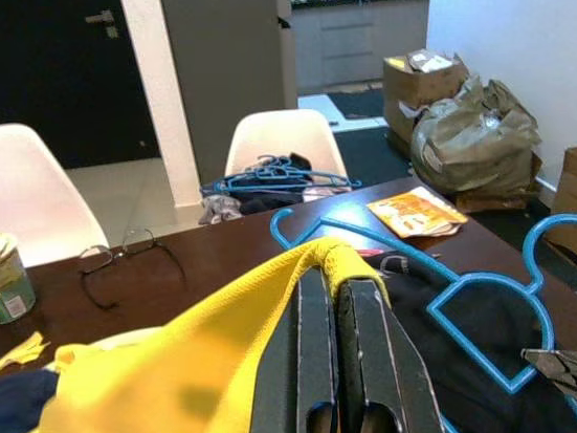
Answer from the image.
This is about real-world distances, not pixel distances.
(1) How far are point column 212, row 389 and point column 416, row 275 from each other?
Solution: 45.3 centimetres
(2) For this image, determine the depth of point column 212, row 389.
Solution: 13.3 centimetres
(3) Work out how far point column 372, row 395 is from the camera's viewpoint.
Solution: 6.5 centimetres
